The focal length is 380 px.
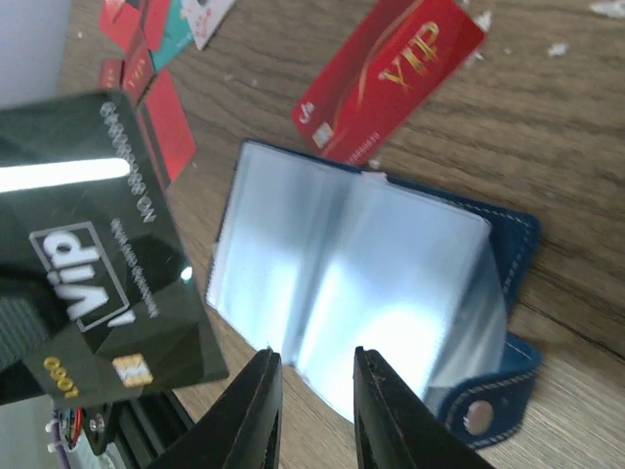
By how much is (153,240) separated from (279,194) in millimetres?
90

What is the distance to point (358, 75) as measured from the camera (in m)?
0.17

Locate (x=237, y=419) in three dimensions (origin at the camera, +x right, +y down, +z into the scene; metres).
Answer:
(-0.012, 0.030, 0.061)

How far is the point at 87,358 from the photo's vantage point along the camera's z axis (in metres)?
0.11

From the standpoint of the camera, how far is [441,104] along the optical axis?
0.485 ft

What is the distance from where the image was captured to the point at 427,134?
0.496ft

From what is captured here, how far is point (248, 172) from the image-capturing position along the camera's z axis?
0.20 m

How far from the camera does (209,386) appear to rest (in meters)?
0.24

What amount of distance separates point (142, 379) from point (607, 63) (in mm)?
171

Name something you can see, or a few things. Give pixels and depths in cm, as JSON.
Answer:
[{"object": "black VIP credit card", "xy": [93, 259], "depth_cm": 9.5}, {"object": "red VIP card", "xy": [391, 78], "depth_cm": 16.2}]

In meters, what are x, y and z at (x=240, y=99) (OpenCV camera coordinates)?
(-0.042, -0.082, 0.229)

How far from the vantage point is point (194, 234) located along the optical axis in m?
0.26

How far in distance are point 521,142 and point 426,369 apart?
8.6cm

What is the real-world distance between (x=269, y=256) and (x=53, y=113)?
11.6cm

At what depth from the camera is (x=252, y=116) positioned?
0.22 m

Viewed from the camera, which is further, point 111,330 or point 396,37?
point 396,37

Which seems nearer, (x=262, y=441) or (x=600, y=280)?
(x=262, y=441)

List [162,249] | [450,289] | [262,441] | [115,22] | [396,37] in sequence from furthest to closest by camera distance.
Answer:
1. [115,22]
2. [396,37]
3. [450,289]
4. [162,249]
5. [262,441]
